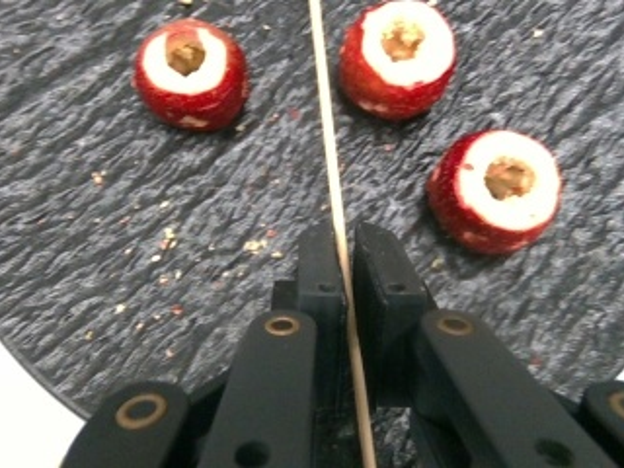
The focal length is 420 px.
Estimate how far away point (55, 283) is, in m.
0.10
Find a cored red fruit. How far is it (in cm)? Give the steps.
Position in the image: (190, 65)
Opposite edges: (135, 75), (246, 75)
Size in pixels = 246 - 135 = 111 px
True size ~ 2.8 cm
Depth = focal length * true size / size in pixels = 420 * 2.8 / 111 = 10.6 cm
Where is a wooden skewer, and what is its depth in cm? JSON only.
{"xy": [318, 39], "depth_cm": 12.6}
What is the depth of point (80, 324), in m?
0.10
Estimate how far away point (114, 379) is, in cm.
9.9
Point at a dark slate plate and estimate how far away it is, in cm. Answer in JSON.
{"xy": [584, 73], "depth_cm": 12.4}
